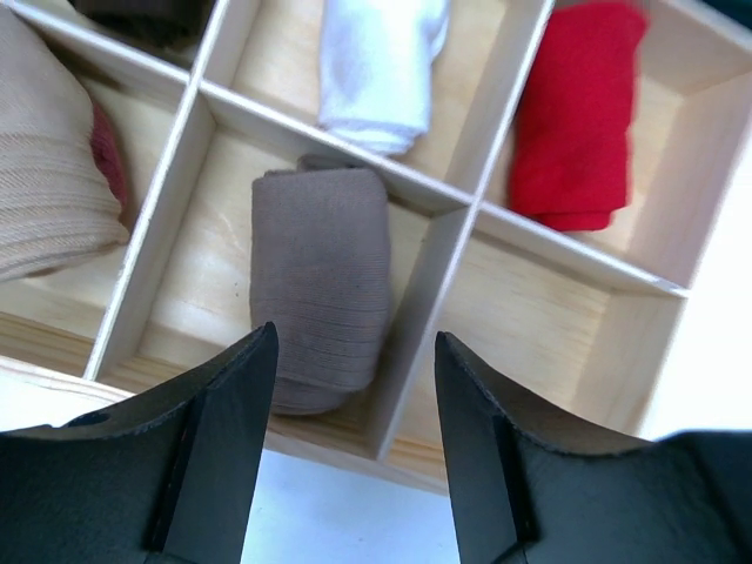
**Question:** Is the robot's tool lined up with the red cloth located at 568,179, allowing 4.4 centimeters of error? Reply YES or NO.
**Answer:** NO

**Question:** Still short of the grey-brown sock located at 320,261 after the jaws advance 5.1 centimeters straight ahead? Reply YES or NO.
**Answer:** NO

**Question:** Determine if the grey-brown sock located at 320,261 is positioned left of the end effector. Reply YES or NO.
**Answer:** YES

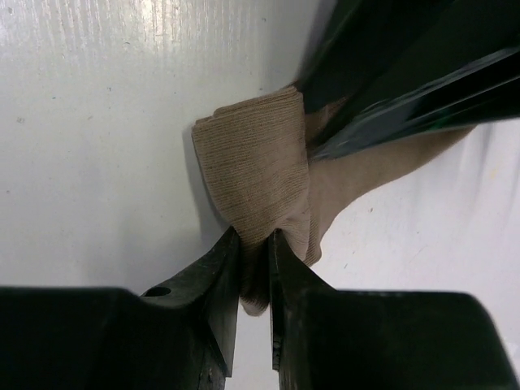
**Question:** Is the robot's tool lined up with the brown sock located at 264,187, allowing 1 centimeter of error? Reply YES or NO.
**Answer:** NO

